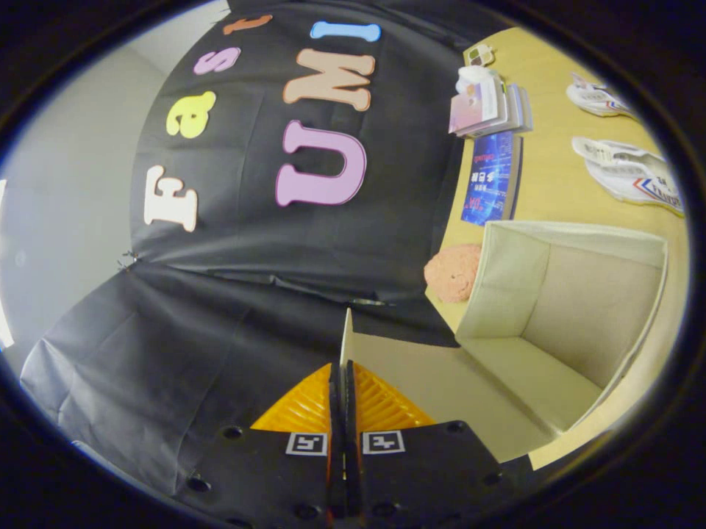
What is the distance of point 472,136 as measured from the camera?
527mm

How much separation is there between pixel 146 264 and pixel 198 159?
56.4cm

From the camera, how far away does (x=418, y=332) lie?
83.6 centimetres

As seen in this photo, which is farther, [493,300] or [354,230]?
[354,230]

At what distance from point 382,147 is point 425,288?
64.0 centimetres

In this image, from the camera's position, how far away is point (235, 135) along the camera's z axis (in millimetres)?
685

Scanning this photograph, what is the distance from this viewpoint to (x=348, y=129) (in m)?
0.72

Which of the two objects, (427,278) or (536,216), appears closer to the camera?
(536,216)

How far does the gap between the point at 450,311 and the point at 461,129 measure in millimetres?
604

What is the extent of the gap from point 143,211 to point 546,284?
1371 mm

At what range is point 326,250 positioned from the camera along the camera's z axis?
0.88 metres

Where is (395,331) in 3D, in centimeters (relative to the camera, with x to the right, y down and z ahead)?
(15.2, 27.2, 81.7)

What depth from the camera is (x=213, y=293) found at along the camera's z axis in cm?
75.9

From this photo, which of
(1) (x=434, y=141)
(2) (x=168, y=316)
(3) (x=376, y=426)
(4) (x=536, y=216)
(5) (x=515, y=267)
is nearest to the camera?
(3) (x=376, y=426)

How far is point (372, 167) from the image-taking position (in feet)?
2.55

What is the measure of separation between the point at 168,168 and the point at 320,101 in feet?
2.20

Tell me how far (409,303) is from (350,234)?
0.38 meters

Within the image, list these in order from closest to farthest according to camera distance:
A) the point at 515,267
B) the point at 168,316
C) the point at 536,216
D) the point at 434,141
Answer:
the point at 515,267, the point at 536,216, the point at 168,316, the point at 434,141

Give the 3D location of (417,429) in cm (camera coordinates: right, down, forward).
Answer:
(2.4, 6.6, 6.3)

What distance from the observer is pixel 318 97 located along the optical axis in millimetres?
652

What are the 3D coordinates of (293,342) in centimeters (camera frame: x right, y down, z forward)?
(-18.1, 27.2, 68.1)

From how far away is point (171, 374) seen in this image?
456 mm

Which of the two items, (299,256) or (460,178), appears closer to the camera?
(460,178)
